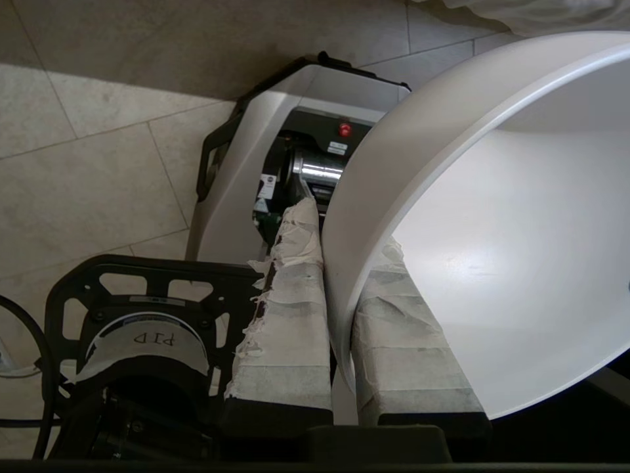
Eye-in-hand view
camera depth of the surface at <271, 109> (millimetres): 893
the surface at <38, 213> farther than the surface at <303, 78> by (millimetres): 256
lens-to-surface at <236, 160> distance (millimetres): 937
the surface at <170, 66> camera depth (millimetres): 1039
